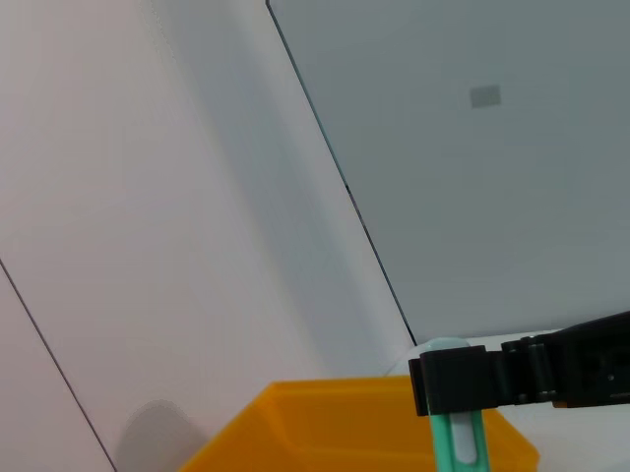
[request] If you measured straight from point [328, 66] to point [585, 114] with a ruler, what would you get? Report lengths in m.
[reply] approximately 0.274 m
[request] I need to know which is nearer the camera, point [419, 313] or point [585, 114].
[reply] point [585, 114]
[request] How far is point [622, 117] to point [323, 370]? Report lengths in m.
[reply] approximately 0.383 m
[request] What's the depth of point [563, 273] in this frame? Report lengths in m.
[reply] approximately 0.627 m
